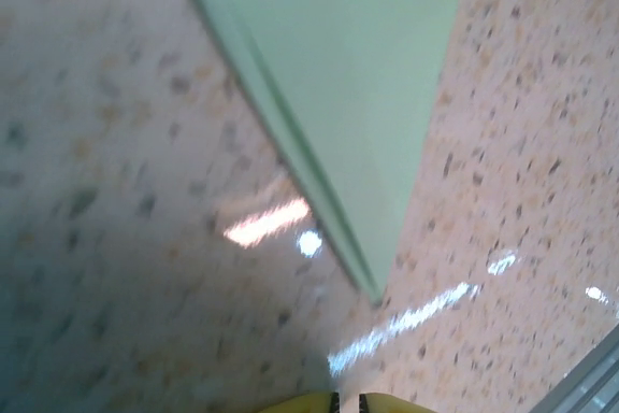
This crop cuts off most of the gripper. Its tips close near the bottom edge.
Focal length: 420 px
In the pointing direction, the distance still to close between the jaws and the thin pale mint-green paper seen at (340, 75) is 1.0 cm.
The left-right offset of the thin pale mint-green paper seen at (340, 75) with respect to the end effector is 0.2 cm to the left.
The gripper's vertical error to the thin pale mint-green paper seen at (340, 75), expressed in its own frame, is 6.8 cm up.
